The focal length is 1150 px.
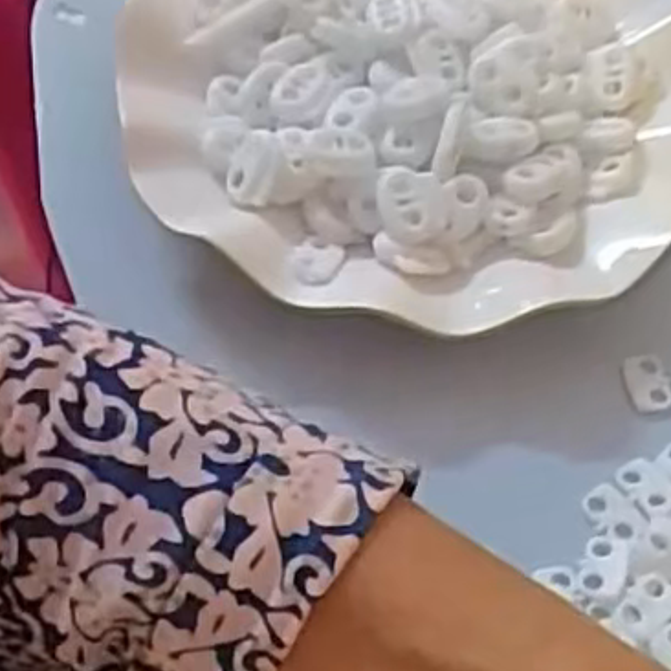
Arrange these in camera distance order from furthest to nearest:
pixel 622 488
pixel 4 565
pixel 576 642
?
pixel 622 488 → pixel 4 565 → pixel 576 642

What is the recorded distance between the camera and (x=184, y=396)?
0.26m

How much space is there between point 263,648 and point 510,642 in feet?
0.17

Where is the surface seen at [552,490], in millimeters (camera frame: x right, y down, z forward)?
(60, 42, 310)

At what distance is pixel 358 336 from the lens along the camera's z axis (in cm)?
33.8

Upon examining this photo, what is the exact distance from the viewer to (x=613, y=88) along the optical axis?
0.37 metres

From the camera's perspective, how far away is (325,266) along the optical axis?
33.2 cm

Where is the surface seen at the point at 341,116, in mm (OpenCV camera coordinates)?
(2, -65, 350)

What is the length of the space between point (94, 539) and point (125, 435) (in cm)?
2.3

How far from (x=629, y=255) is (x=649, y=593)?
10.2 cm

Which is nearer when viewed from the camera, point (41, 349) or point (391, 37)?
point (41, 349)

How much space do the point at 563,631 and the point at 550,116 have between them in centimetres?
17.9

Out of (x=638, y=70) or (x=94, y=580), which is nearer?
(x=94, y=580)

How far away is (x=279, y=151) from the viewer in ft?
1.12

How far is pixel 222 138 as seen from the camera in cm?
35.0

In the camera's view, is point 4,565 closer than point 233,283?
Yes

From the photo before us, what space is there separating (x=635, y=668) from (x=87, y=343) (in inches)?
5.48

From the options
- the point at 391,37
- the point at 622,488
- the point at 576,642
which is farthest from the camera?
the point at 391,37

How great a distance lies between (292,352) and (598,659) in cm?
15.3

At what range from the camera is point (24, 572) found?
252mm

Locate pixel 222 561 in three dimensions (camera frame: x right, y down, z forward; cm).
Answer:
(-2.4, 4.8, 24.0)

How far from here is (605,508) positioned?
307mm

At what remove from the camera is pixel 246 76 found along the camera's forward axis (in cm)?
36.6
